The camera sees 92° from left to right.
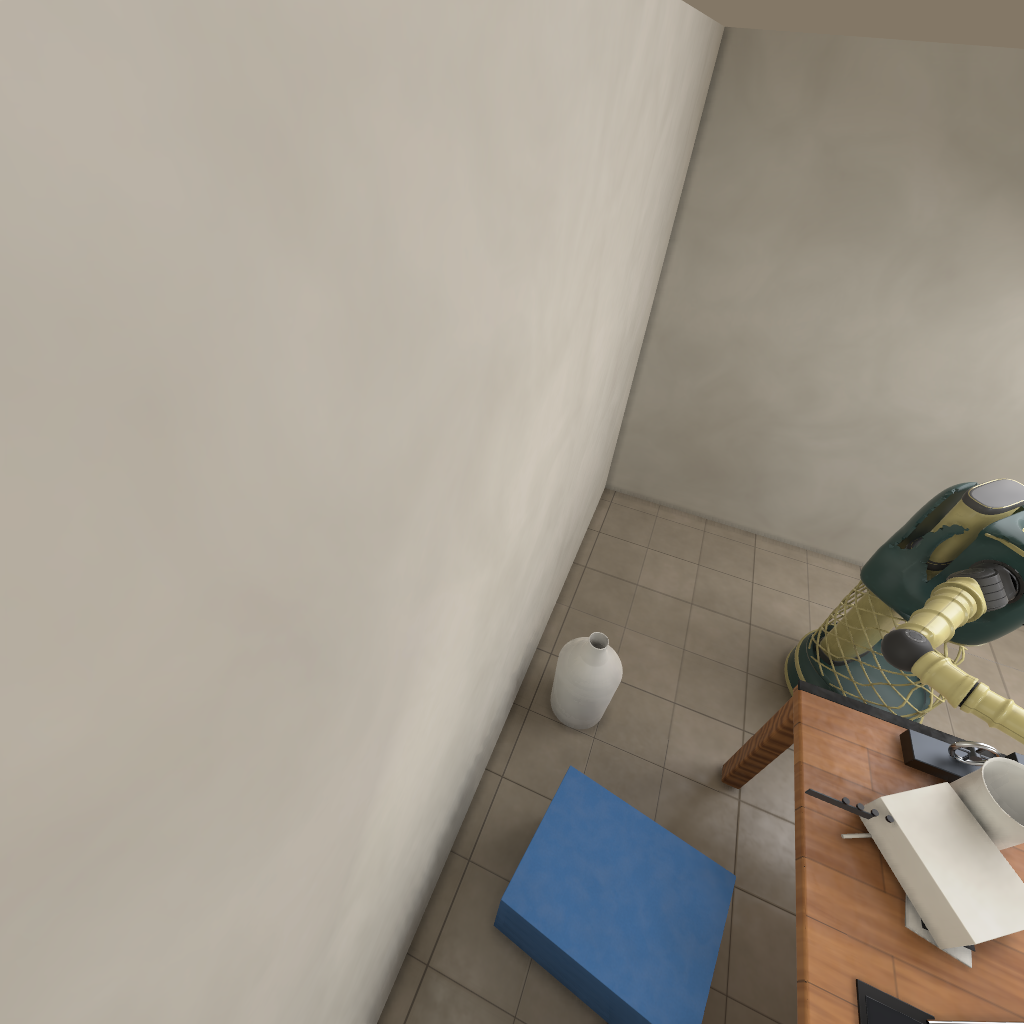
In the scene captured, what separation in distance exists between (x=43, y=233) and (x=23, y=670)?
0.671ft

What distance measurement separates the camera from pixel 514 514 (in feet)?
3.720

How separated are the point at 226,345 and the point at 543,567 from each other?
1616mm

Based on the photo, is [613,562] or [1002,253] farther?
[613,562]

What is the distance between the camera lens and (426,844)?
1.388m

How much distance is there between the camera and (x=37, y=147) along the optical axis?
19.0cm

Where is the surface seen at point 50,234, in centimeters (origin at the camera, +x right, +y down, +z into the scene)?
(-19.0, -11.4, 20.1)

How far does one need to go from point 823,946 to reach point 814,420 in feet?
7.615

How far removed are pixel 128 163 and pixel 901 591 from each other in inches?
93.71

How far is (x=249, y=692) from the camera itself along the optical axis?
0.418 metres

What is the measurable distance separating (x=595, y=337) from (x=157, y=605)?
4.262ft

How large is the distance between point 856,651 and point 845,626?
0.129 m

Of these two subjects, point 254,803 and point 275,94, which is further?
point 254,803

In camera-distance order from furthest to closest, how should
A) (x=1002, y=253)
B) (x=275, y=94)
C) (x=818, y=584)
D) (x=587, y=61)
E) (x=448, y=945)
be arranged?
(x=818, y=584) > (x=1002, y=253) > (x=448, y=945) > (x=587, y=61) > (x=275, y=94)

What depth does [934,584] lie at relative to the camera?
1808mm

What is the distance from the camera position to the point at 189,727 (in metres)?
0.364

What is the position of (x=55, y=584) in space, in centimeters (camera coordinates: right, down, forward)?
(-22.9, 3.6, 24.5)

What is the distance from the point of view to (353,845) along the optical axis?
798mm

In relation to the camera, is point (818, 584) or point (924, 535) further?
point (818, 584)

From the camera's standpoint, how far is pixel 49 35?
18.3cm

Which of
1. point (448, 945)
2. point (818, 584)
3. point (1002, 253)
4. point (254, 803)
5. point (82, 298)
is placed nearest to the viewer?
point (82, 298)

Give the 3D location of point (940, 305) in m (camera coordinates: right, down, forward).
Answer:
(1.884, -0.908, 2.150)

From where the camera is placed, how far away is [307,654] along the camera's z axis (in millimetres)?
486
